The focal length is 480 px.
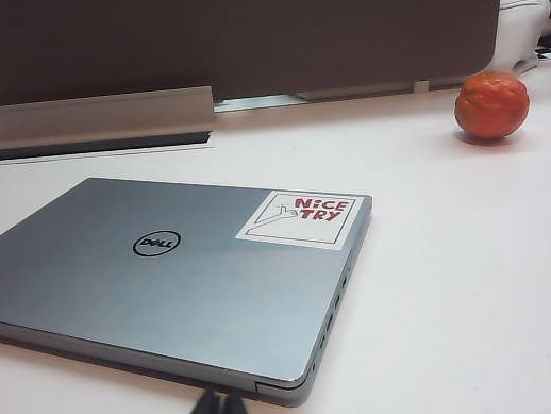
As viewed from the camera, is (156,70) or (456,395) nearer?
(456,395)

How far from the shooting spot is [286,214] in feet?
1.407

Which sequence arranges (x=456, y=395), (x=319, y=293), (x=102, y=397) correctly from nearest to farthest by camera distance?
(x=456, y=395) < (x=102, y=397) < (x=319, y=293)

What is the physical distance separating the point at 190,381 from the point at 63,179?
40.5 centimetres

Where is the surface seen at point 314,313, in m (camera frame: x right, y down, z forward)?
(0.025, 0.069, 0.310)

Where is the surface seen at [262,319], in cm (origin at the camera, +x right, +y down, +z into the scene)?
(-0.9, 7.3, 30.9)

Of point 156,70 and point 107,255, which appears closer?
point 107,255

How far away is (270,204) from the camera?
44.6cm

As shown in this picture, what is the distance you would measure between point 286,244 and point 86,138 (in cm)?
49.2

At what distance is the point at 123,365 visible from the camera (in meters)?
0.315

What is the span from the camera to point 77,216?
1.528ft

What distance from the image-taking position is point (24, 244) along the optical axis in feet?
1.405

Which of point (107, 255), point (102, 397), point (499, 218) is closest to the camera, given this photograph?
point (102, 397)

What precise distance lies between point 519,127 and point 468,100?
0.096 metres

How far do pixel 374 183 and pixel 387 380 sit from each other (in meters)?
0.261

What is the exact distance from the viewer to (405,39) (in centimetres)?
71.1

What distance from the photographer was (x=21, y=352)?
0.334 m

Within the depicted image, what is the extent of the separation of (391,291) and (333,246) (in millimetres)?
56

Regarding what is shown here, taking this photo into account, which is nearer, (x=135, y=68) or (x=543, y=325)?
(x=543, y=325)

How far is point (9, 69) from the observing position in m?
0.750

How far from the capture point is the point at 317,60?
0.728m

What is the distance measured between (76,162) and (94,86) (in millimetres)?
162

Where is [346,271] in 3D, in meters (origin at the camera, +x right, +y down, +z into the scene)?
(0.052, 0.048, 0.354)
